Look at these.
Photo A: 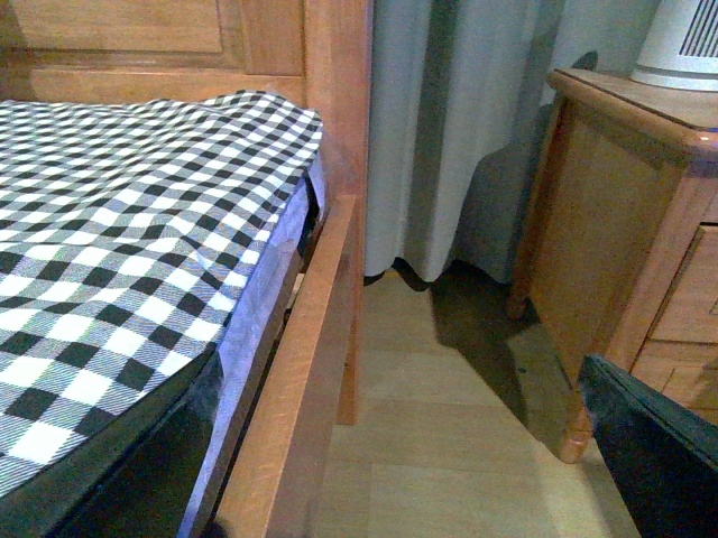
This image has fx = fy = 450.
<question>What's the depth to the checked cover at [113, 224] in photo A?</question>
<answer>23.0 centimetres</answer>
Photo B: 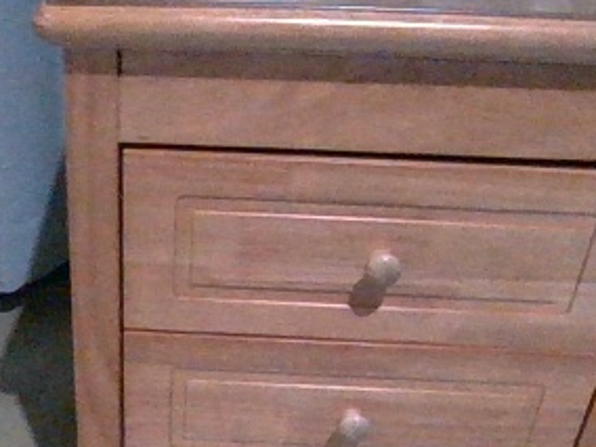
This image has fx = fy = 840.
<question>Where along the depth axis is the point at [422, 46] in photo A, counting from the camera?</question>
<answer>80.8 centimetres</answer>
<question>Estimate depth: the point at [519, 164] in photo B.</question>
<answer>57.8 centimetres</answer>
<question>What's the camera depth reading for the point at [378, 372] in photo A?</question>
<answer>81.4 centimetres</answer>
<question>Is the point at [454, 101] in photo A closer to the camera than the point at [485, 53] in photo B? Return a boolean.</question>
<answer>False</answer>
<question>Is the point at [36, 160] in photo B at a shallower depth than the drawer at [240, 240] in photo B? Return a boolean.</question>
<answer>False</answer>
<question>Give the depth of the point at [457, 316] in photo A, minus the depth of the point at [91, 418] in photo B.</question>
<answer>36.0 centimetres</answer>
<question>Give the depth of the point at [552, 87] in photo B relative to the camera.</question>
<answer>55.1 centimetres</answer>
